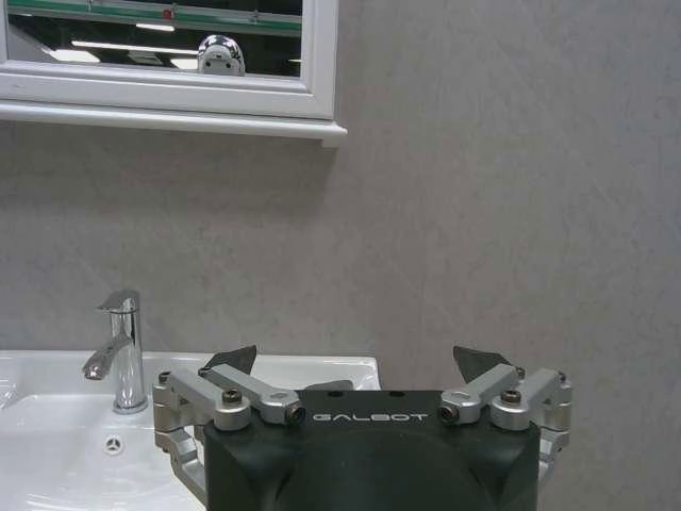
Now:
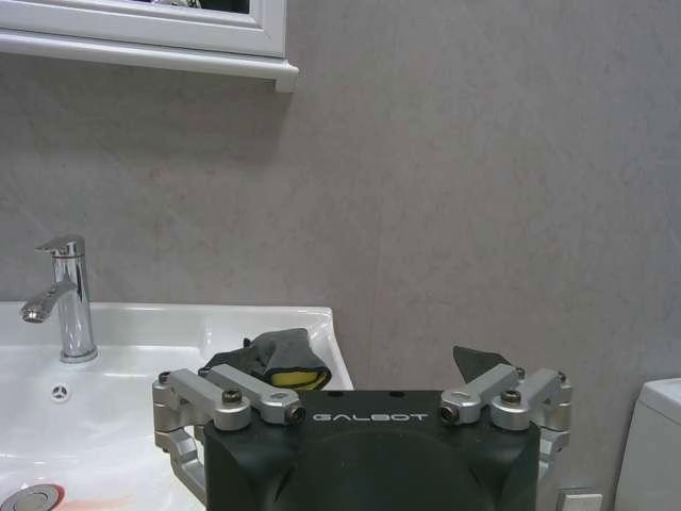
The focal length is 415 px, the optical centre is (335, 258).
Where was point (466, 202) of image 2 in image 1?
[512, 251]
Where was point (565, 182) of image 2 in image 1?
[615, 229]
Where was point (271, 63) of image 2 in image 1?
[320, 125]
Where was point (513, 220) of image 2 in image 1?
[561, 268]
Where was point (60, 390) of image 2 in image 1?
[113, 442]
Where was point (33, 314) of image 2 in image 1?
[94, 372]
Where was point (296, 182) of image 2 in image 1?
[340, 234]
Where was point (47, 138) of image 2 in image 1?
[107, 197]
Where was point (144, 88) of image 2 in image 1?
[197, 148]
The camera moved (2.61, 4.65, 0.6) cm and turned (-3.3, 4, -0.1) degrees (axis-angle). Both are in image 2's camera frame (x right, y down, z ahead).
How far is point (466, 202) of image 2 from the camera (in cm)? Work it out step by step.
Match in image 1: (512, 251)
Lens distortion: small
Without the rotation = (512, 251) rotated by (3.3, -4, 0.1) degrees = (479, 228)
Disparity in y = 228 − 202 = 26 px
Pixels from centre = 228 − 258 = -30 px
Depth = (focal length × move down − pixels from centre × move ahead) / disparity = (415 × 4.65 − (-30) × 0.6) / 26 = (1929.75 − (-18)) / 26 = 1947.75 / 26 = 74.9 cm
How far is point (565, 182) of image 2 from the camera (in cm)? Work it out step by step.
Match in image 1: (615, 229)
Lens distortion: small
Without the rotation = (615, 229) rotated by (3.3, -4, 0.1) degrees = (576, 207)
Disparity in y = 207 − 182 = 25 px
Pixels from centre = 207 − 258 = -51 px
Depth = (focal length × move down − pixels from centre × move ahead) / disparity = (415 × 4.65 − (-51) × 0.6) / 25 = (1929.75 − (-30.6)) / 25 = 1960.35 / 25 = 78.4 cm
